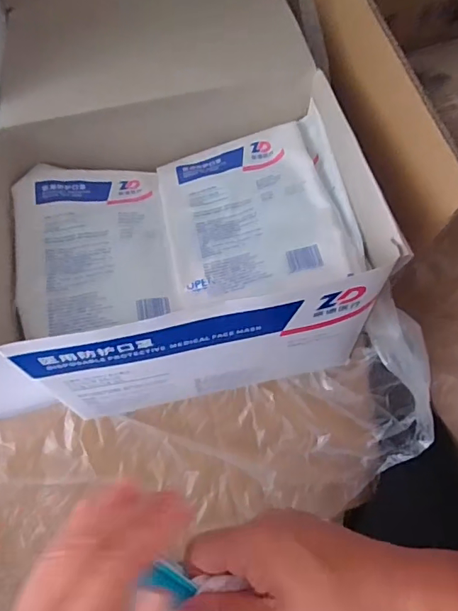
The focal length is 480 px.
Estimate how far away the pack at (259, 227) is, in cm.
38.6
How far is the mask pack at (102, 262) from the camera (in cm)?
38.4
